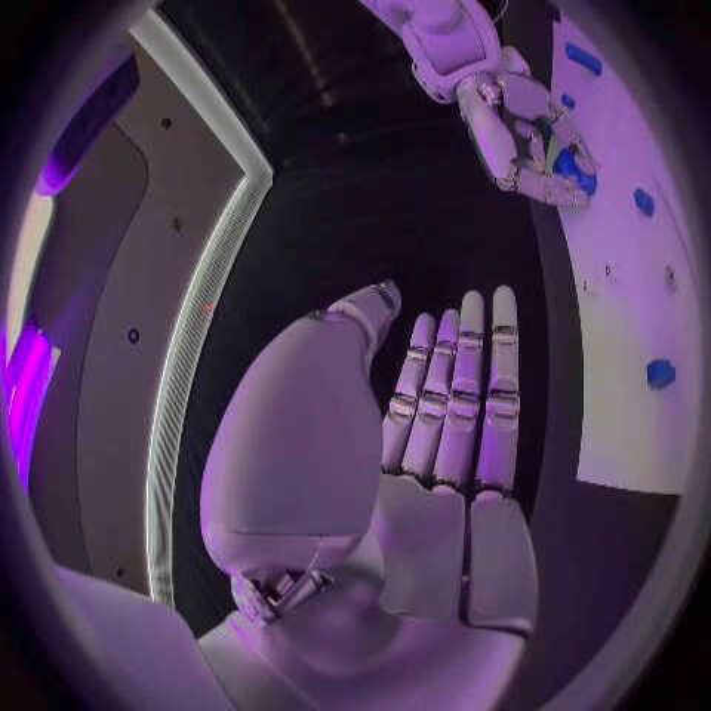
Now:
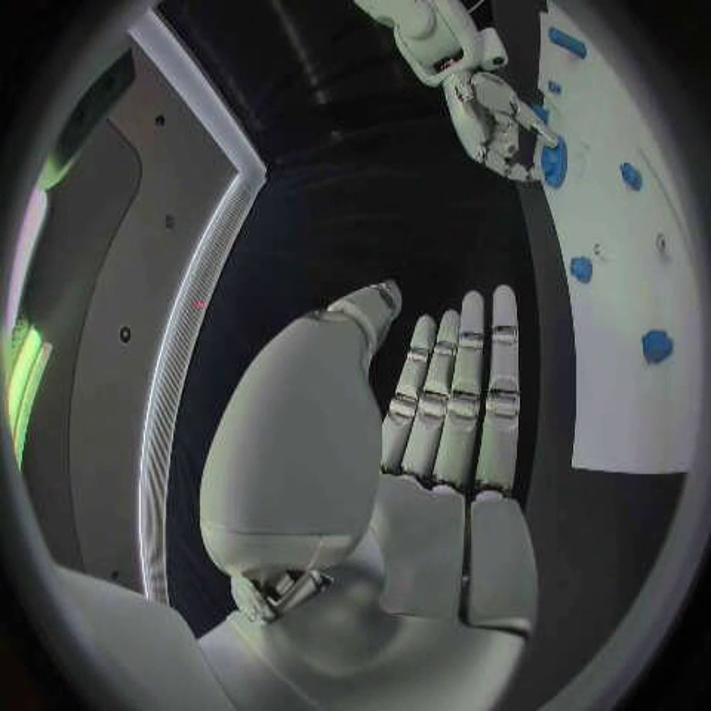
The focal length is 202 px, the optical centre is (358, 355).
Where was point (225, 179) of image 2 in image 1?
[233, 182]
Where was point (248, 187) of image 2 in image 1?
[255, 189]
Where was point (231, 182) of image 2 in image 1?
[239, 184]
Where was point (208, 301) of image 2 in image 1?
[215, 303]
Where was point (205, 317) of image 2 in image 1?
[212, 319]
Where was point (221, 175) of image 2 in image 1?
[228, 177]
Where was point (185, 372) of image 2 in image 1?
[193, 373]
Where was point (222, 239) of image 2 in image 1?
[230, 241]
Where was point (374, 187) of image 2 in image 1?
[380, 190]
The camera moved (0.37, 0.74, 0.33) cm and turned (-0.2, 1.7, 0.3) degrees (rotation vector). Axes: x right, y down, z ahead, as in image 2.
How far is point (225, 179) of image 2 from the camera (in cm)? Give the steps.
In image 1: (233, 182)
Lens distortion: too large to triangulate
Estimated depth ≈ 123.7 cm
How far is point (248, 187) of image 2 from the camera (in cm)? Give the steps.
In image 1: (255, 189)
Lens distortion: too large to triangulate
Estimated depth ≈ 138.3 cm
